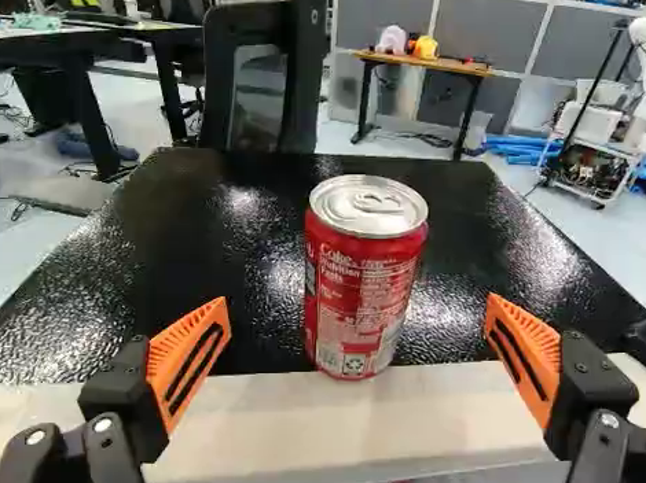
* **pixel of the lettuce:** not found
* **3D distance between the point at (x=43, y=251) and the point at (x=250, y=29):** 1521 millimeters
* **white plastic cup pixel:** no white plastic cup in view
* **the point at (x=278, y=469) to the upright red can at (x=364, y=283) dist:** 94 millimeters
